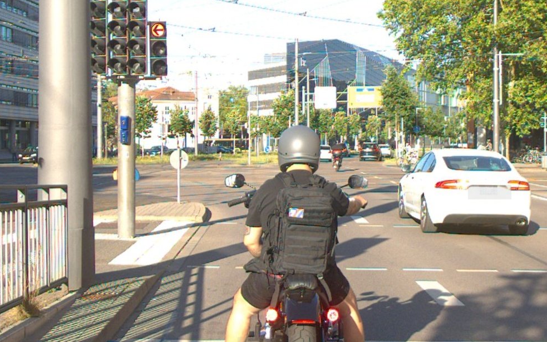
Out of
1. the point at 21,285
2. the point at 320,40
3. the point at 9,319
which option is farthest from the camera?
the point at 320,40

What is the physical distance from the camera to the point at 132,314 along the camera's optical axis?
26.1 ft

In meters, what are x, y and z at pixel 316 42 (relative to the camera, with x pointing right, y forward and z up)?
(1.77, 36.35, 4.99)

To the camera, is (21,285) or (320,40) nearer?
(21,285)

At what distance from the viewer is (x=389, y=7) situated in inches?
2547

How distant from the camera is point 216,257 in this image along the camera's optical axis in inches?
474

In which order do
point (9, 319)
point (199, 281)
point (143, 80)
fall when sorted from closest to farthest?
point (9, 319) → point (199, 281) → point (143, 80)

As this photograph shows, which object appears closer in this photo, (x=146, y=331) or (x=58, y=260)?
(x=146, y=331)

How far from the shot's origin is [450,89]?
221 feet

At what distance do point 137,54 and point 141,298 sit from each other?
5.85 metres

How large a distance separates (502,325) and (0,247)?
4.17m

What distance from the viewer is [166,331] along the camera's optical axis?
743 centimetres

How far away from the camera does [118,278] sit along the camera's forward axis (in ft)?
31.2

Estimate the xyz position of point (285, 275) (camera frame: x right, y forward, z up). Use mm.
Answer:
(72, 5221, -574)

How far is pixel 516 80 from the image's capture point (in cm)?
6573

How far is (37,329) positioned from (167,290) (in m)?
2.71

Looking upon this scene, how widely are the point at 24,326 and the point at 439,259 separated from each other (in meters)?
6.76

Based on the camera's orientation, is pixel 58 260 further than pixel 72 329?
Yes

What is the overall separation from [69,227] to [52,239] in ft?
2.23

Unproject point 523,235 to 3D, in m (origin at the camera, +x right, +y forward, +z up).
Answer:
(4.29, 15.41, -1.06)

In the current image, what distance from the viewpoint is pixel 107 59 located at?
13595 millimetres

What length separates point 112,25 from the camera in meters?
13.8

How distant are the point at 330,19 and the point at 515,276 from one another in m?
21.1
